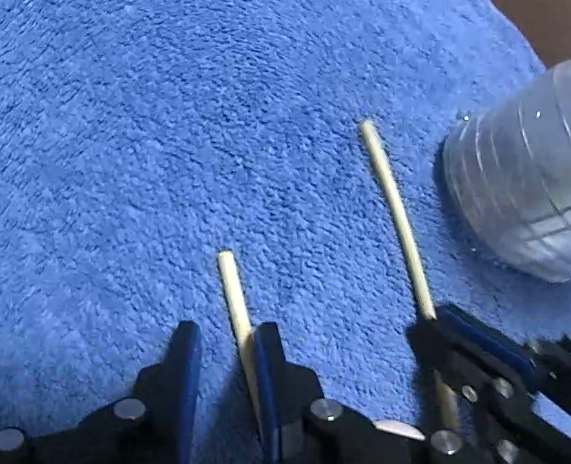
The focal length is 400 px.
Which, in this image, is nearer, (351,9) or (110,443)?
(110,443)

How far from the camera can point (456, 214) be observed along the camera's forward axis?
0.186 m

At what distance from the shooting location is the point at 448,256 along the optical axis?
0.179 m

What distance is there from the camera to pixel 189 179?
13.7cm

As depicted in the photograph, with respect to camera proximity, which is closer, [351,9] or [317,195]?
[317,195]

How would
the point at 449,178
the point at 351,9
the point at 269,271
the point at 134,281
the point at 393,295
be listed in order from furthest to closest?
the point at 351,9 → the point at 449,178 → the point at 393,295 → the point at 269,271 → the point at 134,281

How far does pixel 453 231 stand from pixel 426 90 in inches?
3.37

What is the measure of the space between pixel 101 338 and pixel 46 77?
10.1 cm

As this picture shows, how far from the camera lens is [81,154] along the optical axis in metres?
0.123

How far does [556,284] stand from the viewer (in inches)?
8.61

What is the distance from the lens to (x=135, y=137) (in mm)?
133

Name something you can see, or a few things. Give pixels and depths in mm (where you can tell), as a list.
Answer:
- blue towel (10,132): 114 mm
- clear ribbed plastic container (550,181)

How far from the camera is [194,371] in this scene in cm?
10.3

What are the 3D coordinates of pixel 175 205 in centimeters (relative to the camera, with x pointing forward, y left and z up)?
(13.3, 3.8, 0.9)

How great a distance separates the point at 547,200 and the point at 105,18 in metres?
0.205

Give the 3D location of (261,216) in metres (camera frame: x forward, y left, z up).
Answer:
(0.145, 0.009, 0.006)

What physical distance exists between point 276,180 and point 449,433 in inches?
4.21

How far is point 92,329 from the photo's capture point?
0.359 ft
